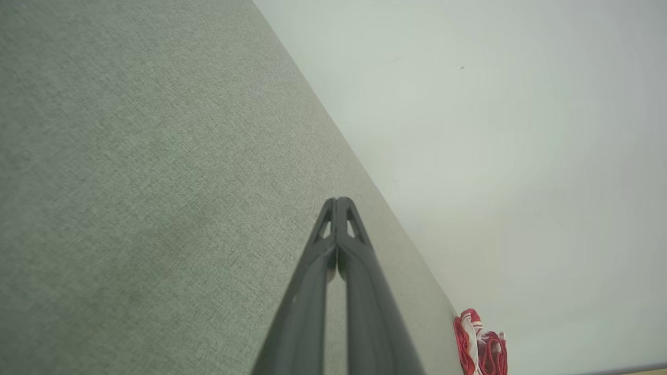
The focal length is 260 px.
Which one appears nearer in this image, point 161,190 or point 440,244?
point 161,190

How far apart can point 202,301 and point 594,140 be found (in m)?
0.791

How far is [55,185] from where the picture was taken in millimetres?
122

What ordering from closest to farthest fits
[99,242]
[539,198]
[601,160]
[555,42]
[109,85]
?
1. [99,242]
2. [109,85]
3. [555,42]
4. [601,160]
5. [539,198]

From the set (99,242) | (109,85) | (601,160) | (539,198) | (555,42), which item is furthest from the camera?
(539,198)

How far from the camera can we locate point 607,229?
24.49 inches

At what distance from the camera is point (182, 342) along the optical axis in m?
0.147

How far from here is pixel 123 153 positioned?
0.517ft

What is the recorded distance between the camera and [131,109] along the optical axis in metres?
0.170

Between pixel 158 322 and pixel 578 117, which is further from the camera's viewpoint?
pixel 578 117

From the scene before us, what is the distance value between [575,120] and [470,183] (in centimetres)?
25.4

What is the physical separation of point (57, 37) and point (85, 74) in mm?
29

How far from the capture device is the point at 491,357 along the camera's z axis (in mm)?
547

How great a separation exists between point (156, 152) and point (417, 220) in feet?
2.210

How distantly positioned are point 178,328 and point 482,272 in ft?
2.888

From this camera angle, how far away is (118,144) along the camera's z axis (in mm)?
157

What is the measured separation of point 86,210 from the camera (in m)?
0.131

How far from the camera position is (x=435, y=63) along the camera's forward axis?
1.732ft

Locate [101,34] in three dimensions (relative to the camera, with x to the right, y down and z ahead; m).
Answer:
(-0.167, -0.118, 0.172)

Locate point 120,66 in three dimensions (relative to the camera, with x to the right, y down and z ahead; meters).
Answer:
(-0.152, -0.094, 0.174)

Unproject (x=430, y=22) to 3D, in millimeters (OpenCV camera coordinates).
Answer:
(193, -352, 494)

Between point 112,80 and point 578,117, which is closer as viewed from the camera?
point 112,80

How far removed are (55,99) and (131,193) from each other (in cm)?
6.6
